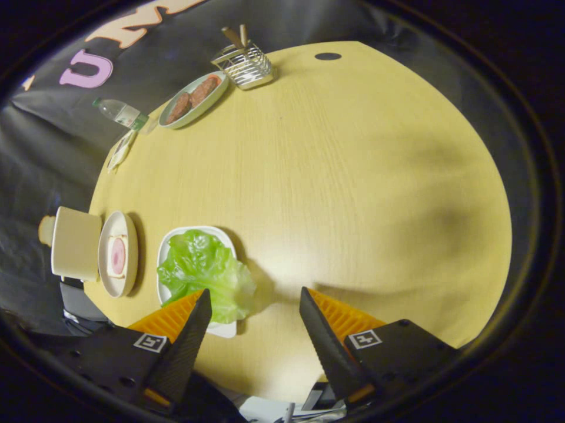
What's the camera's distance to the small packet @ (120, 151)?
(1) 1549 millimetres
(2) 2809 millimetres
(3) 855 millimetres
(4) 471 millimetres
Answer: 4
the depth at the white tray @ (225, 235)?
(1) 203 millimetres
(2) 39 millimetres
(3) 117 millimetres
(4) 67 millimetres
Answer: 1
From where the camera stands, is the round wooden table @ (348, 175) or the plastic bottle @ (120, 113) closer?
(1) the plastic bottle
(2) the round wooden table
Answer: 2
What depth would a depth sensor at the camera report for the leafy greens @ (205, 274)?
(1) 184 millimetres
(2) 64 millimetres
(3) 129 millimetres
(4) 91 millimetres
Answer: 1
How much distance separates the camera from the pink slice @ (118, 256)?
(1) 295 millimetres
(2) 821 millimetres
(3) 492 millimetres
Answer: 1
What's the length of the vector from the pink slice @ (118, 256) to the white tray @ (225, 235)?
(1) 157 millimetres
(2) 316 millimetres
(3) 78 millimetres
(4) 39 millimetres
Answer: 2
